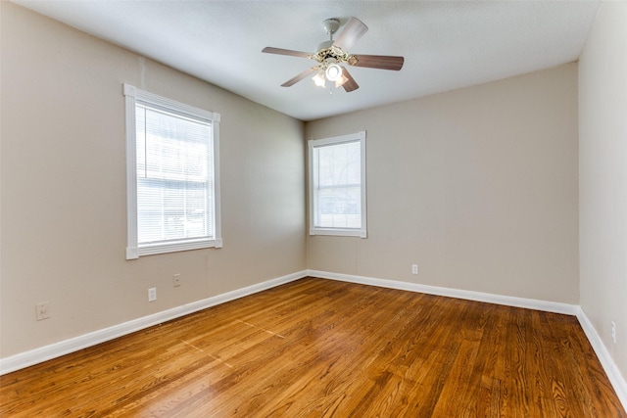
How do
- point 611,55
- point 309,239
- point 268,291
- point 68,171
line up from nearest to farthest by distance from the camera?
point 611,55
point 68,171
point 268,291
point 309,239

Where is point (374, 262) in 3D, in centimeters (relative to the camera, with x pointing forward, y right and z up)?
(445, 92, -81)

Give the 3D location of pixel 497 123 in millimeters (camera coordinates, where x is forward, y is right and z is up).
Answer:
(3506, 2164, 1004)

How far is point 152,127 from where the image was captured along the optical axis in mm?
3027

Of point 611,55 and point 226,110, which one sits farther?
point 226,110

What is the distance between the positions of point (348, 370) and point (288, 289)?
2.24 metres

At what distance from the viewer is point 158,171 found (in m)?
3.08

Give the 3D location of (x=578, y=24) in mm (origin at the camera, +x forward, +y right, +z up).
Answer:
(2436, 2169, 1507)

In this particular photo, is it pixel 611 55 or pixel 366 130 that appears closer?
pixel 611 55

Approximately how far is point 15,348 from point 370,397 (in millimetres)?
2532

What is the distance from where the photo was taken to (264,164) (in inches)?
171

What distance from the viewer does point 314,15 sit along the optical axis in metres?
2.29

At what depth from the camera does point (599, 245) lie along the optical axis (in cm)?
235

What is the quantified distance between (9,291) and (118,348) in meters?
0.87

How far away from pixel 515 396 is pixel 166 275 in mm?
3097

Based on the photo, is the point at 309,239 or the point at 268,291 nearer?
the point at 268,291

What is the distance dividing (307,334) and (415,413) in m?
1.25

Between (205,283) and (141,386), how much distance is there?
1.58 m

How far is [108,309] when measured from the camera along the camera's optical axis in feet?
8.70

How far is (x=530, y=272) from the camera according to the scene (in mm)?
3336

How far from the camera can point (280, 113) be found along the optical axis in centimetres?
466

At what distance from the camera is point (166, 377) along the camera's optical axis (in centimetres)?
205

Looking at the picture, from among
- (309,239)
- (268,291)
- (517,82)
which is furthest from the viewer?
(309,239)
